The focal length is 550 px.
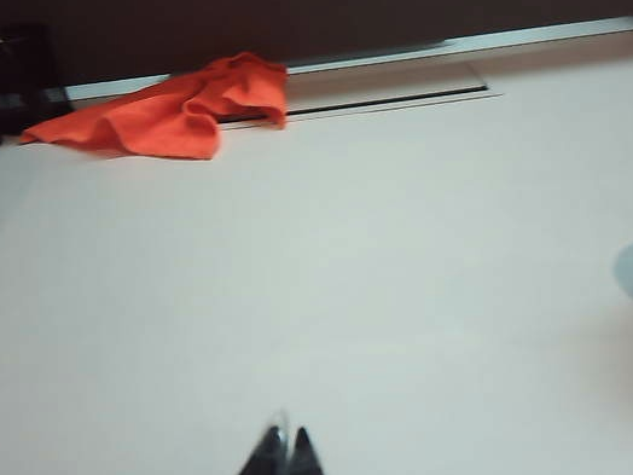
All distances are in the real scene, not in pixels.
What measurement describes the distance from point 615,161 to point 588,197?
2.49 inches

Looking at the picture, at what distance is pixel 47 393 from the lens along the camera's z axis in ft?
0.976

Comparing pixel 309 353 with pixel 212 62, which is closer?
pixel 309 353

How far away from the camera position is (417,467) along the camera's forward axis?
0.234 metres

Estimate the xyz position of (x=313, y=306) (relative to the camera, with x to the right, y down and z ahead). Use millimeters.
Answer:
(-2, 41, 327)

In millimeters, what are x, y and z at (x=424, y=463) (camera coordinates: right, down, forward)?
(46, 97, 235)

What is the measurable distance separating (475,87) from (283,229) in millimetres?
309

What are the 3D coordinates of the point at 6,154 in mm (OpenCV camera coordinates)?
(-322, -87, 586)

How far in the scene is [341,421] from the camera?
0.847 ft

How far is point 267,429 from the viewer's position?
25.9 cm

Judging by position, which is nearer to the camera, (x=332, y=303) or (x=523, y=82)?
(x=332, y=303)

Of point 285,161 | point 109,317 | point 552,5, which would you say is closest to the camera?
point 109,317

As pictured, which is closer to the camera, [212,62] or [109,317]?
[109,317]

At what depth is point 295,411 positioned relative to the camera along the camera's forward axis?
26.6 cm

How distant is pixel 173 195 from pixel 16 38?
30.1 centimetres

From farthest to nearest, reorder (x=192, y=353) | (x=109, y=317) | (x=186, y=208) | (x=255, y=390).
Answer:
(x=186, y=208), (x=109, y=317), (x=192, y=353), (x=255, y=390)

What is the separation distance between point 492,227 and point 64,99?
53.5cm

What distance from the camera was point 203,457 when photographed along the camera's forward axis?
25.2 cm

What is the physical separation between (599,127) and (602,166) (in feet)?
0.243

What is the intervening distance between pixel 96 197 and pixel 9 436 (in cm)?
24.4

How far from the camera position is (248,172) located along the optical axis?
1.589ft

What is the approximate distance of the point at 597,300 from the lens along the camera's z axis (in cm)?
30.1

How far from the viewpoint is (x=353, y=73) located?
674 millimetres
